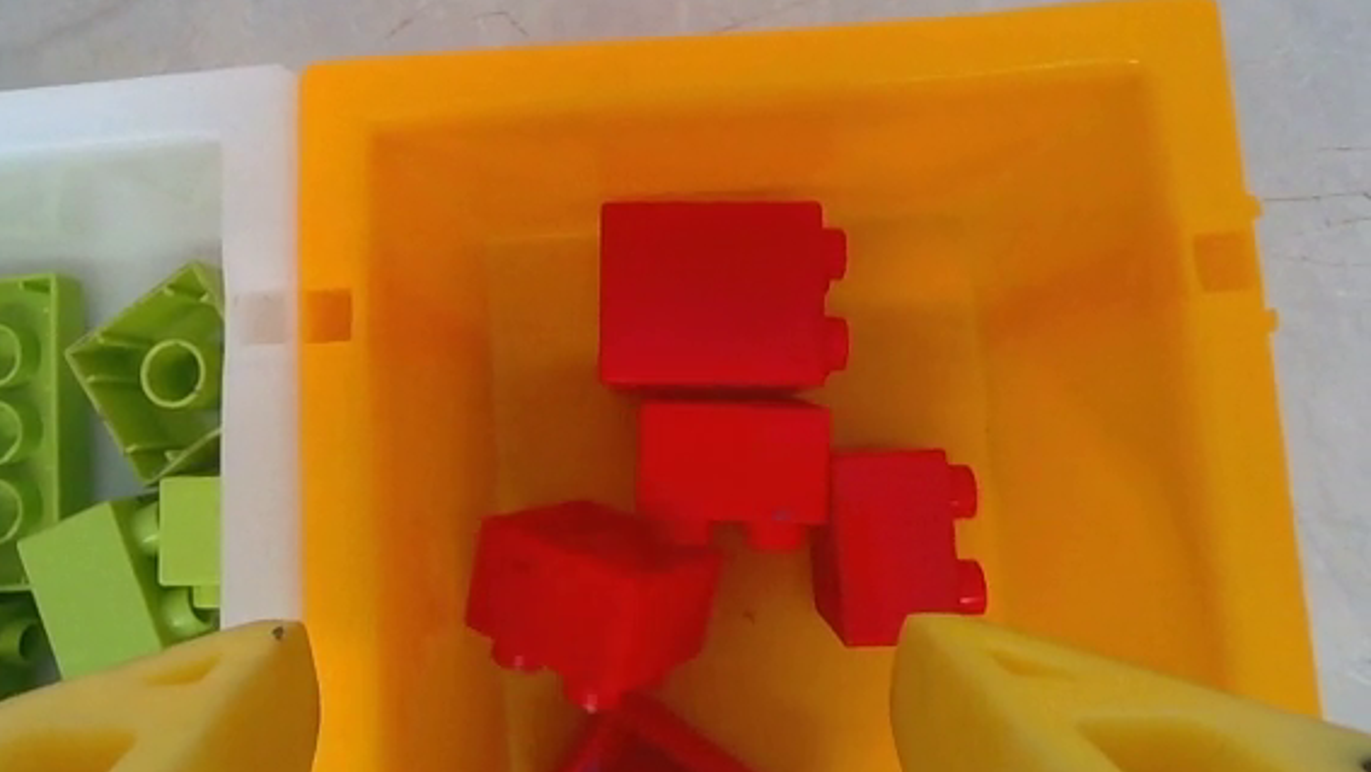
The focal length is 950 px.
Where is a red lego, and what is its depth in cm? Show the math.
Location: (883, 550)
Edges: (813, 548), (953, 548)
Apparent size = 953 - 813 = 140 px
Physical size ~ 2.4 cm
Depth = focal length * physical size / apparent size = 950 * 2.4 / 140 = 16.3 cm
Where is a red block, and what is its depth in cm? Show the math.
Location: (712, 284)
Edges: (600, 295), (825, 295)
Apparent size = 825 - 600 = 225 px
Physical size ~ 3.8 cm
Depth = focal length * physical size / apparent size = 950 * 3.8 / 225 = 16.0 cm
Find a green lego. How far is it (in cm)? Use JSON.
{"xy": [3, 441], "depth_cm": 19.5}
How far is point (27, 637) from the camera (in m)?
0.189
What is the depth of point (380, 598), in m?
0.120
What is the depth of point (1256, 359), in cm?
11.4
